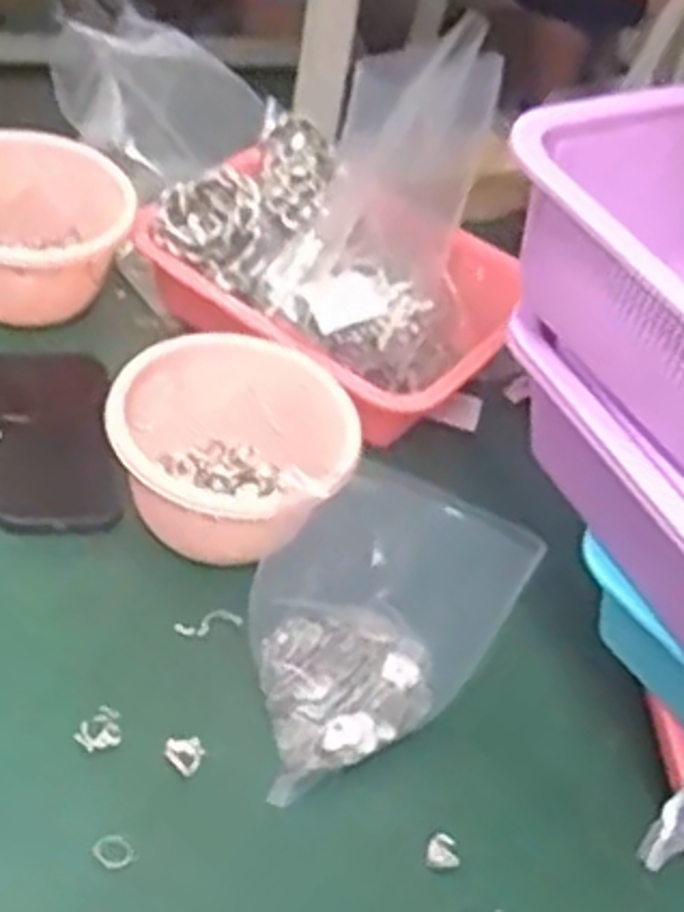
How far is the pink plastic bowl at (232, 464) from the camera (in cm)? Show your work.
Edge pixels: (108, 443), (362, 443)
Actual size ≈ 15.6 cm
Size in pixels = 362 − 108 = 254 px
Focal length ≈ 1210 px
Depth = focal length × actual size / size in pixels = 1210 × 15.6 / 254 = 74.3 cm
